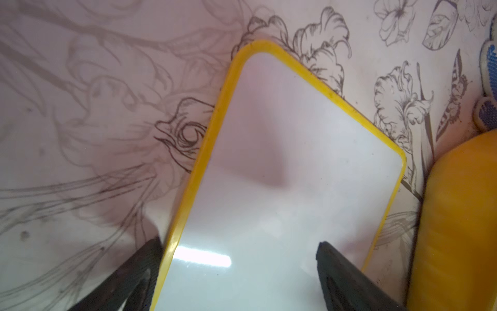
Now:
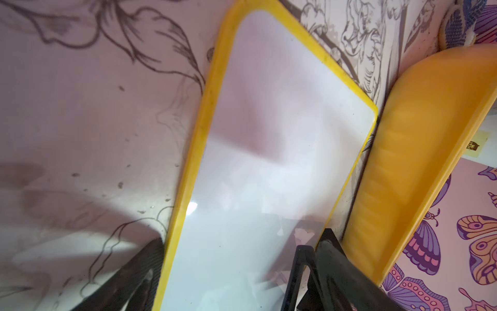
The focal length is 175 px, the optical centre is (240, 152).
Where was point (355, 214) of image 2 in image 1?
[414, 298]
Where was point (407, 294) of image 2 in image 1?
out of view
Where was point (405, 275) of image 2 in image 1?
out of view
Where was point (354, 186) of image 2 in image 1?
[406, 264]
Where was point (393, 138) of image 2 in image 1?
[441, 220]
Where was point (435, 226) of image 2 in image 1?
out of view
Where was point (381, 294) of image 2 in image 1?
on the gripper
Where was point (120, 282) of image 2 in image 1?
on the gripper
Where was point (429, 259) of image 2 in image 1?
out of view
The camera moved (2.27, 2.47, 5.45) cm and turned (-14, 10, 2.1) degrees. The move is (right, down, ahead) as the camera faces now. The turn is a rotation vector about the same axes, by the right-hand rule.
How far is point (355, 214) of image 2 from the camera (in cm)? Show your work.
In image 1: (414, 298)
Lens distortion: small, but non-square pixels can throw off triangulation
Depth: about 27.2 cm
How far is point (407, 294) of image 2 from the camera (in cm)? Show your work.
In image 1: out of view, so can't triangulate
Depth: about 55.9 cm
